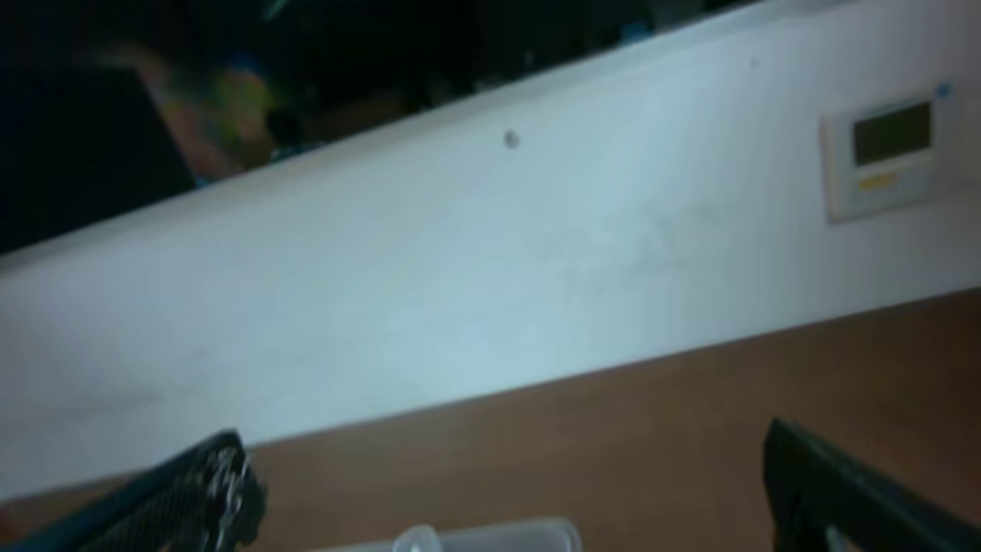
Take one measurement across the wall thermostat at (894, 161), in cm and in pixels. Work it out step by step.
True size: about 12.0 cm
Edges: (879, 104), (905, 202)
Size in the image = sqrt((905 - 879)^2 + (202 - 104)^2) = 101 px
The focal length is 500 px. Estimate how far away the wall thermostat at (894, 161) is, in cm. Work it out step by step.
Distance = focal length * true size / size in the image = 500 * 12.0 / 101 = 59.4 cm
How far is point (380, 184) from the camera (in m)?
0.63
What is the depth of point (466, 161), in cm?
61.1
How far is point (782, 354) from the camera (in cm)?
60.1
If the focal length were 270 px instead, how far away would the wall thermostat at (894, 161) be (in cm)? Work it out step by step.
Distance = focal length * true size / size in the image = 270 * 12.0 / 101 = 32.1 cm
